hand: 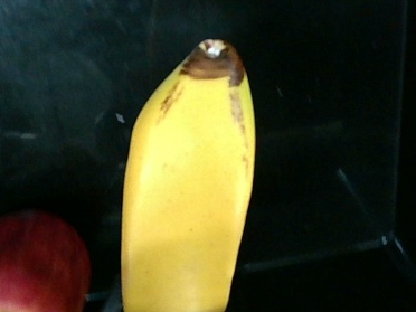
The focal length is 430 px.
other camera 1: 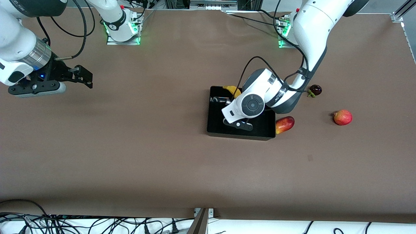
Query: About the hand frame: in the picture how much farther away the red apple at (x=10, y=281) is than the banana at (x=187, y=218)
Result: by 8.4 cm
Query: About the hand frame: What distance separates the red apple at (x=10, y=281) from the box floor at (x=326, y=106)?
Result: My estimate is 17.9 cm.
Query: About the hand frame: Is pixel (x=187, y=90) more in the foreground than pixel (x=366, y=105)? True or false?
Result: true
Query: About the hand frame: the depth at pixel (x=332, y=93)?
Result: It's roughly 23.2 cm from the lens.
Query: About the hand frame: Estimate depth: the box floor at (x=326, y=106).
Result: 23.6 cm or so.
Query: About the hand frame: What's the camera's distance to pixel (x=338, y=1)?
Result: Roughly 20.7 cm.
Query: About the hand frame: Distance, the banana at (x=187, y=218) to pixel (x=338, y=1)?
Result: Somewhere around 14.9 cm.
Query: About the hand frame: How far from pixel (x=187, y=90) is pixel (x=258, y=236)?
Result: My estimate is 19.0 cm.
